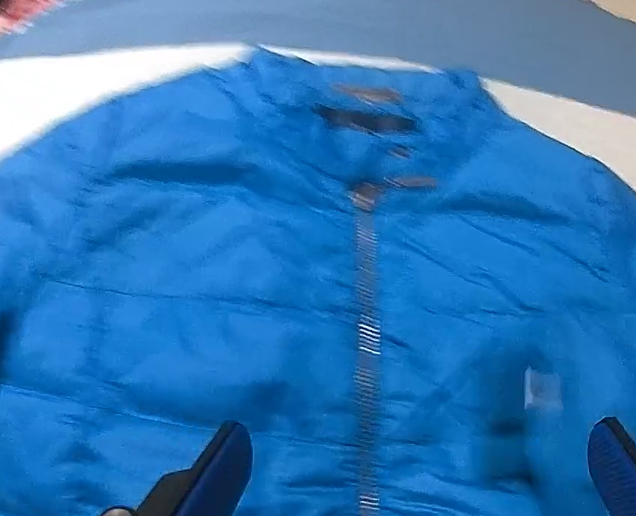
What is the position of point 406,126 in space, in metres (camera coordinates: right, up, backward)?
(0.058, 0.091, -0.303)

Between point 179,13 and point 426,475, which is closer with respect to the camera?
point 426,475

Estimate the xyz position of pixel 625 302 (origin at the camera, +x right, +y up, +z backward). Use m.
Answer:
(0.190, -0.026, -0.241)

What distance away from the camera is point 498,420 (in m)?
0.200

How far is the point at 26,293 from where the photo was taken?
216 millimetres

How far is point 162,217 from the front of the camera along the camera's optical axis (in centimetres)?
24.7

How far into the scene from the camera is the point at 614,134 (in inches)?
13.78

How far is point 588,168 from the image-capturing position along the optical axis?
0.296 m

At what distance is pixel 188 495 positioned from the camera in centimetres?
8.3

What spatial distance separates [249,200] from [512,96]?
0.808 ft

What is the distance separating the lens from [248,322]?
221mm

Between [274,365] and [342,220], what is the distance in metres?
0.091

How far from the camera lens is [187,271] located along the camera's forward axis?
0.769 feet

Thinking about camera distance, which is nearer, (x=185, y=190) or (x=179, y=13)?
(x=185, y=190)

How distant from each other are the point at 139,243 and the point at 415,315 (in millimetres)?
153

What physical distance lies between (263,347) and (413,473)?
91 millimetres

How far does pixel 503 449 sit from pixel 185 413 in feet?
0.492

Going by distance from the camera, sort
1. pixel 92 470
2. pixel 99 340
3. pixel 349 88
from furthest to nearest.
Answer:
pixel 349 88 → pixel 99 340 → pixel 92 470

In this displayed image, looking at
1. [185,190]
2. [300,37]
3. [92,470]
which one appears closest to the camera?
[92,470]

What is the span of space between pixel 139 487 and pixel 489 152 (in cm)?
28.7

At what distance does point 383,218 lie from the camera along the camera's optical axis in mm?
263

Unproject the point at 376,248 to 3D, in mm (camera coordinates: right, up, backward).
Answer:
(32, 5, -251)

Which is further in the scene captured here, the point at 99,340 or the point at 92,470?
the point at 99,340
